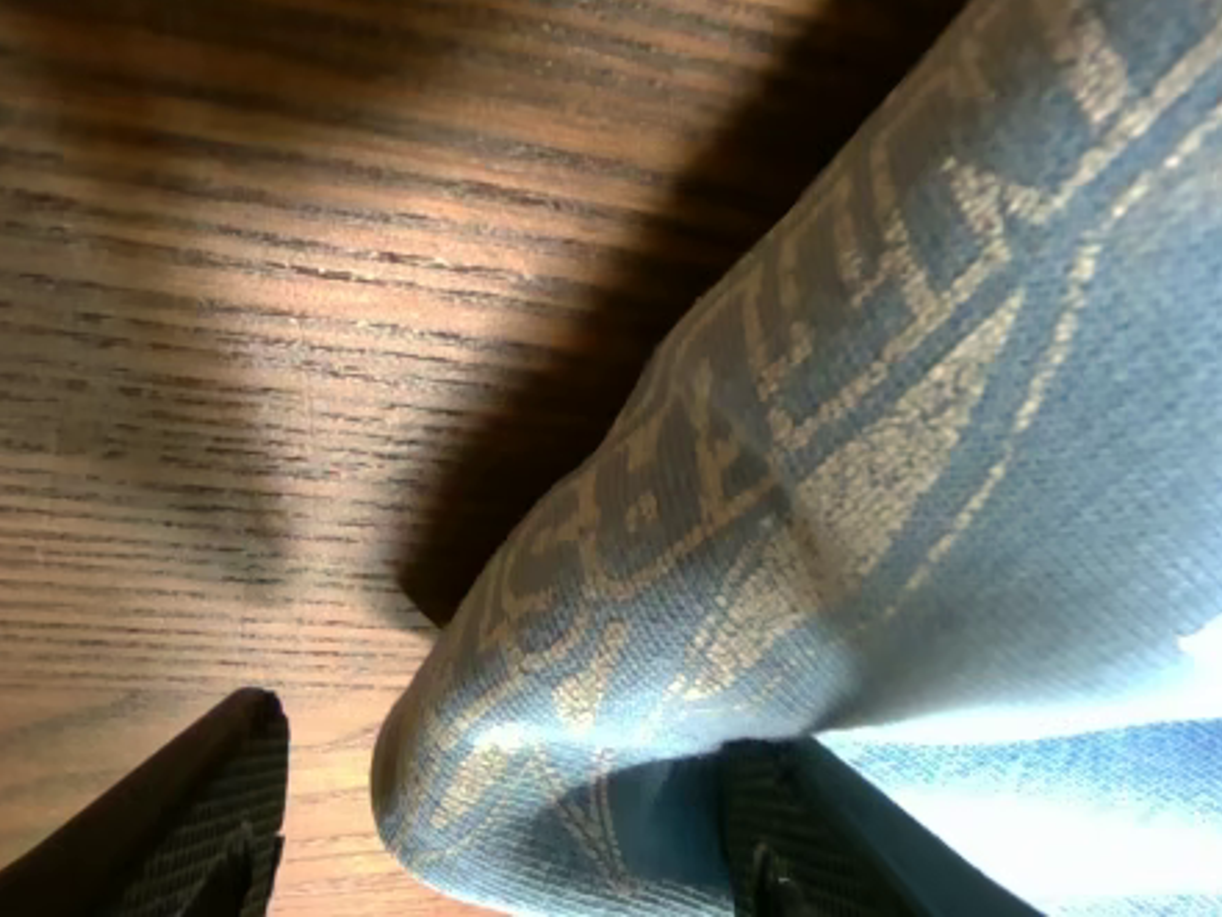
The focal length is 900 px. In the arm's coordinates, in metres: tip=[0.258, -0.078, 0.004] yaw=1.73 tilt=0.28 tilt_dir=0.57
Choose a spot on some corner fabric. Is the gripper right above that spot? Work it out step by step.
Corner fabric: pixel (965, 527)
Spot straight below the gripper: (501, 739)
Offset right in the picture ~ 0.039 m
Offset up in the picture ~ 0.031 m
Picture right, in the arm's axes = (cos(yaw), sin(yaw)) = (cos(1.73), sin(1.73)) = (-0.159, 0.987)
Picture up, in the arm's axes = (-sin(yaw), cos(yaw)) = (-0.987, -0.159)
Move = offset right * picture right + offset up * picture up = 0.039 * (-0.159, 0.987) + 0.031 * (-0.987, -0.159) = (-0.037, 0.034) m
Goal = tip + move = (0.258, -0.078) + (-0.037, 0.034) = (0.221, -0.044) m
Distance to move = sqrt((-0.037)**2 + 0.034**2) = 0.050 m
Lined up (within 0.02 m)? 0.050 >= 0.02, so no
